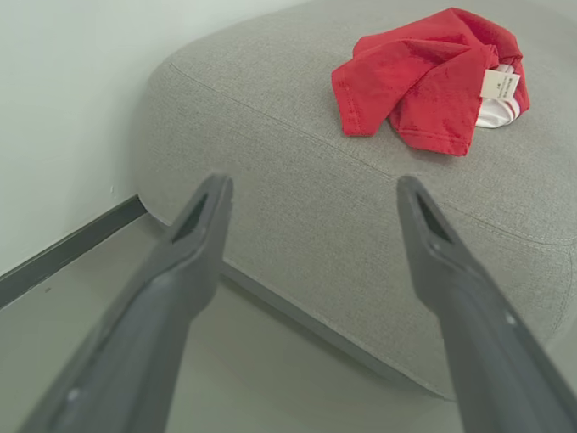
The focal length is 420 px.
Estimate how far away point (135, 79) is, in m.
0.568
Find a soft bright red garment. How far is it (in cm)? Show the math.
Position in the image: (407, 81)
Endpoints: (409, 23), (452, 155)
Apparent size = √((452 - 409)² + (155 - 23)²) = 139 px
Actual size ≈ 13.6 cm
Depth = focal length × actual size / apparent size = 420 × 13.6 / 139 = 41.1 cm
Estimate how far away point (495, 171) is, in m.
0.410
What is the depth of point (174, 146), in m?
0.497
